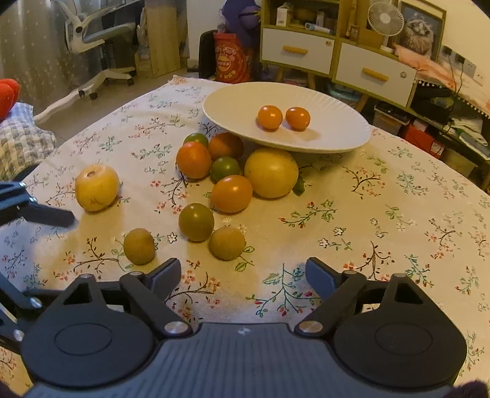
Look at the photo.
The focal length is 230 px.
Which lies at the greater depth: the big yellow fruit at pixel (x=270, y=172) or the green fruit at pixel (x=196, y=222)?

The big yellow fruit

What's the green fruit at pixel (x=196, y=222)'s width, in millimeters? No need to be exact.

28 millimeters

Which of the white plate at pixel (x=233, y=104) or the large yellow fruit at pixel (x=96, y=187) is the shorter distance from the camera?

The large yellow fruit

